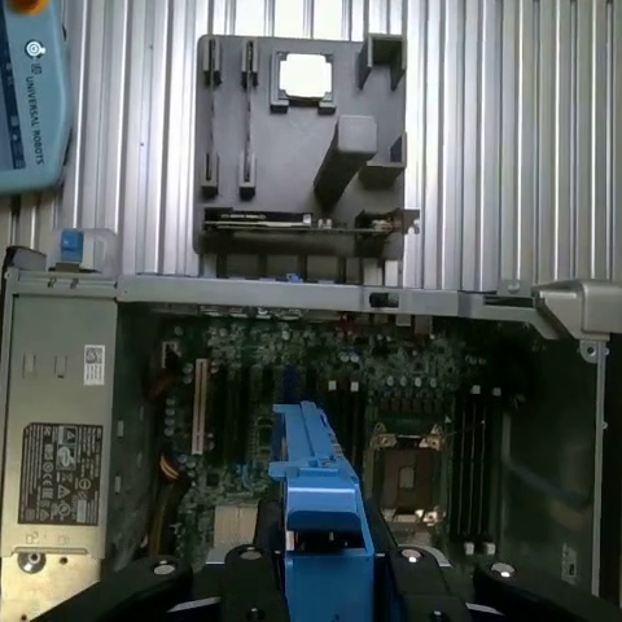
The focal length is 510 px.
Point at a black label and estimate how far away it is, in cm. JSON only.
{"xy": [61, 454], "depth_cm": 32.6}
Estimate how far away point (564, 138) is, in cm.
52.2
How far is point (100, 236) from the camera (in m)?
0.357
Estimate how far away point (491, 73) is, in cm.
51.9
